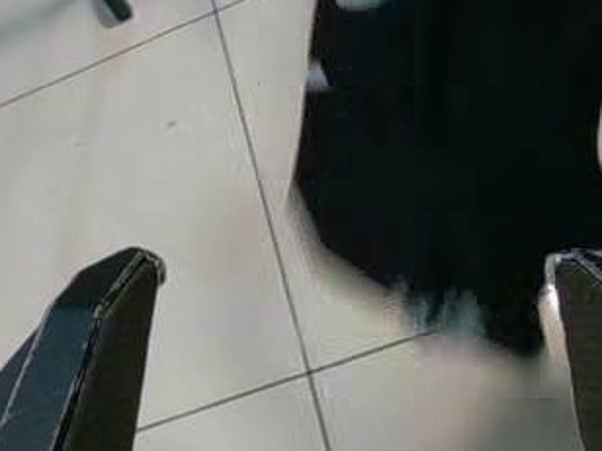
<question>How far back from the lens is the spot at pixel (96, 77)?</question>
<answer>Along the camera's viewing axis, the spot at pixel (96, 77) is 110.4 cm out.</answer>
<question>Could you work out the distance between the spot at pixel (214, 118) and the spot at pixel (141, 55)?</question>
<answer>The vector from the spot at pixel (214, 118) to the spot at pixel (141, 55) has a length of 16.6 cm.</answer>
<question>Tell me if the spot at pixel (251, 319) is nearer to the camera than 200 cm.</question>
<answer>Yes.</answer>
